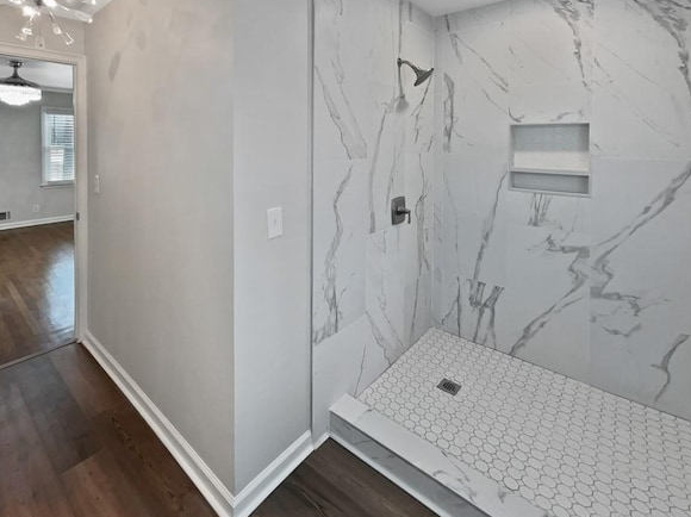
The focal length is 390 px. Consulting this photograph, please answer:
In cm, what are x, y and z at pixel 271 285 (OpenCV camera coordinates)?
(-31, 11, 164)

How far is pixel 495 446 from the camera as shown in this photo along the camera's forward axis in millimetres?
1928

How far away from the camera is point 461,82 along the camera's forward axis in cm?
265

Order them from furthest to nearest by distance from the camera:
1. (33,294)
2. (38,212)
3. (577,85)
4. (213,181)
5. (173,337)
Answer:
(38,212)
(33,294)
(577,85)
(173,337)
(213,181)

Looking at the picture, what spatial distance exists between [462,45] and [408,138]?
757 millimetres

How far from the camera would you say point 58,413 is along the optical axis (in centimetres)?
217

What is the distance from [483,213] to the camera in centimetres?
272

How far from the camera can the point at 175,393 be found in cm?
192

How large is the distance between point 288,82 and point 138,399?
1922 millimetres

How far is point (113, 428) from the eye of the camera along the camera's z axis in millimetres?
2082

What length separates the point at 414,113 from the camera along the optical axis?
2.54 m

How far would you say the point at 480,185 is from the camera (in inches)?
106

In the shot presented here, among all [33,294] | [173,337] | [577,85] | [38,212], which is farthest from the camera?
[38,212]

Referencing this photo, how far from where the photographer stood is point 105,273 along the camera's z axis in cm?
253

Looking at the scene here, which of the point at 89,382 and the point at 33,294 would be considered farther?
the point at 33,294

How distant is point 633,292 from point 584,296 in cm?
24

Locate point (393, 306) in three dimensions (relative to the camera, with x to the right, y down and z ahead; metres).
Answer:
(0.31, 0.31, 2.56)

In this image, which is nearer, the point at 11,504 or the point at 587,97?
the point at 11,504

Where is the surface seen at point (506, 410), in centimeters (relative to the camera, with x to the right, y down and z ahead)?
(88, 83, 219)

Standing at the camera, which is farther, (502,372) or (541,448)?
(502,372)

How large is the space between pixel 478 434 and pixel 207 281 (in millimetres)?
1517

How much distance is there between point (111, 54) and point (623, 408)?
355 centimetres

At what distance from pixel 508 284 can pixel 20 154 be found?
8.10 meters
